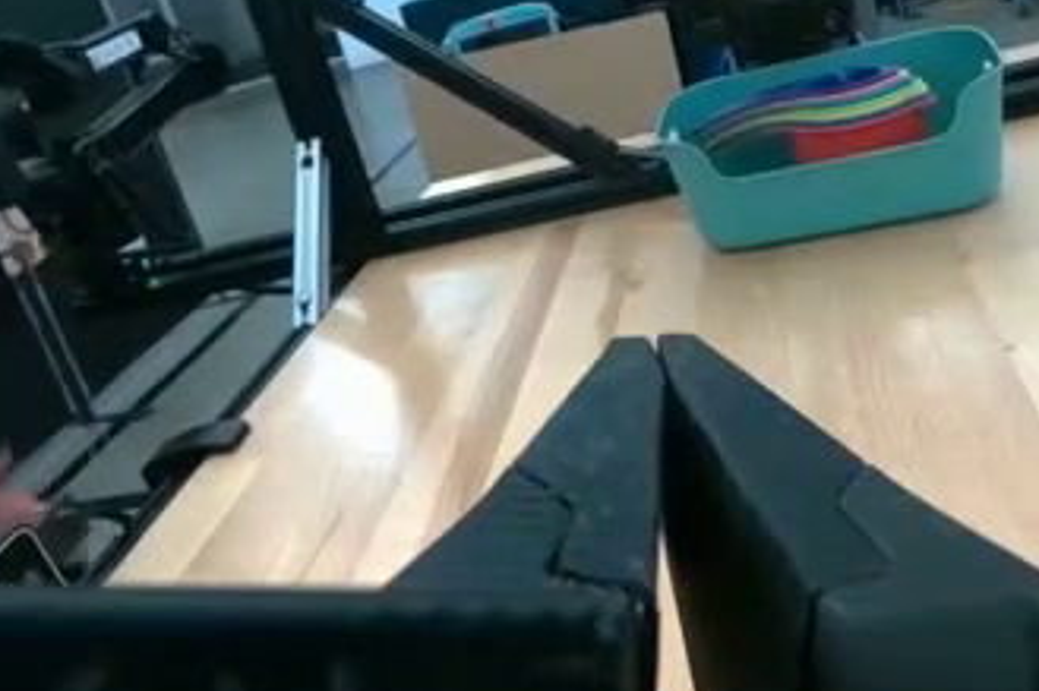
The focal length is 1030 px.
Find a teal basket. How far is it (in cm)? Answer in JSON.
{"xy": [778, 206], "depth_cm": 58.1}
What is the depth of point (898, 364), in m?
0.448
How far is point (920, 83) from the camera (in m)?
0.596
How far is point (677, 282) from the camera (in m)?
0.591
